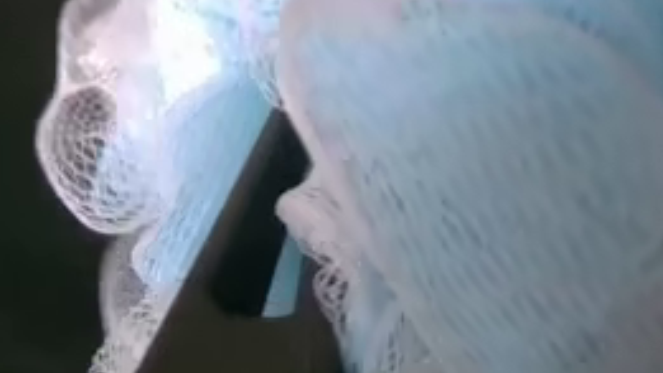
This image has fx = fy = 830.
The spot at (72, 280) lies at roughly 20.7 cm from the camera.
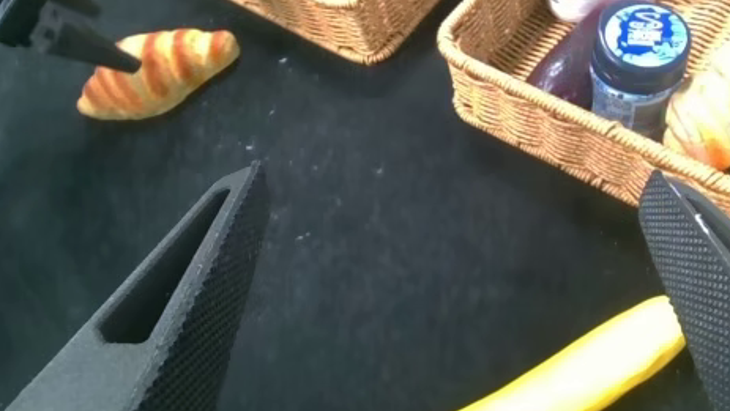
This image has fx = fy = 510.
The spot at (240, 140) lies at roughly 44.0 cm from the camera.
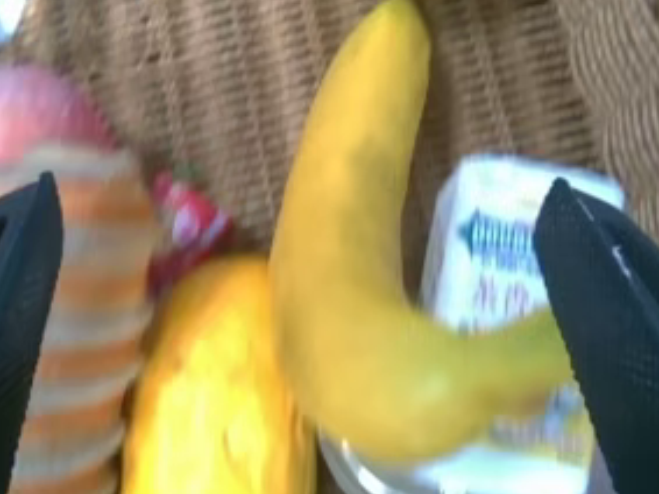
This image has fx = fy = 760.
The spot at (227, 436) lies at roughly 20.2 cm from the camera.
